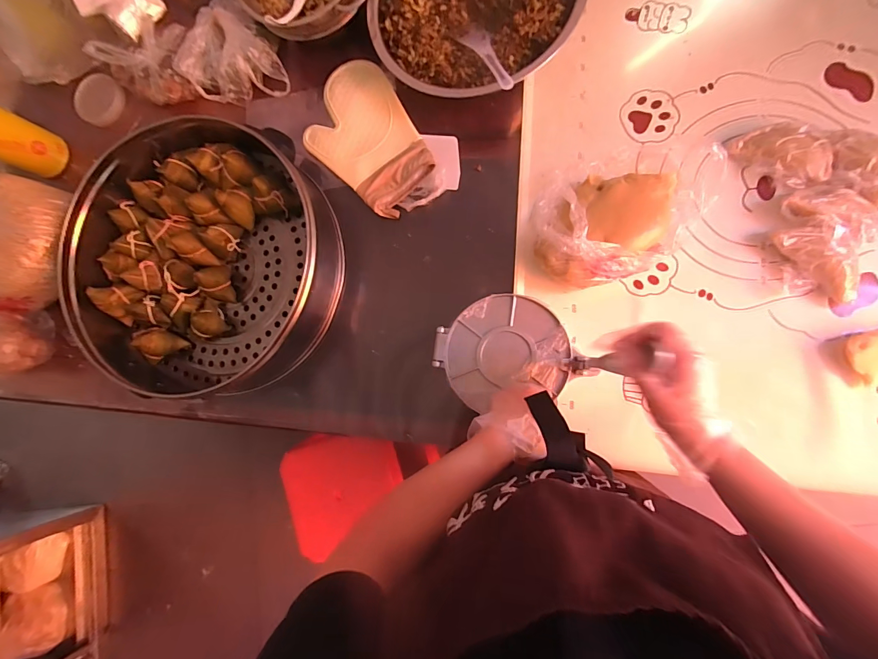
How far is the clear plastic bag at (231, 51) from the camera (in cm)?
72.7
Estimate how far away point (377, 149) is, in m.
0.680
